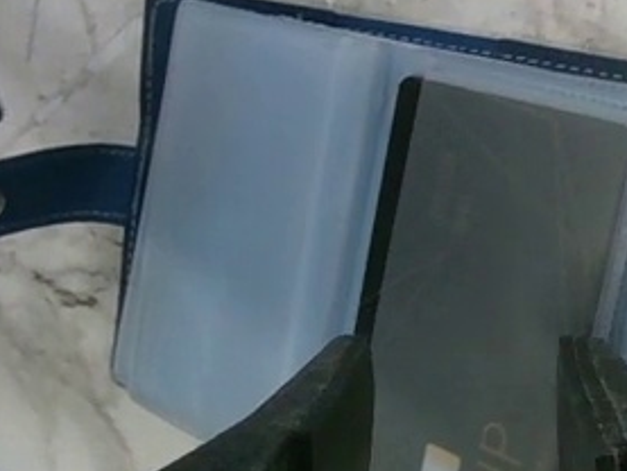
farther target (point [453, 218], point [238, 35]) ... point [238, 35]
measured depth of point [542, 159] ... 173mm
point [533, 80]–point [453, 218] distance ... 30mm
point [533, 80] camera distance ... 176mm
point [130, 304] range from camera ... 246mm
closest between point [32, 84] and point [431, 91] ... point [431, 91]
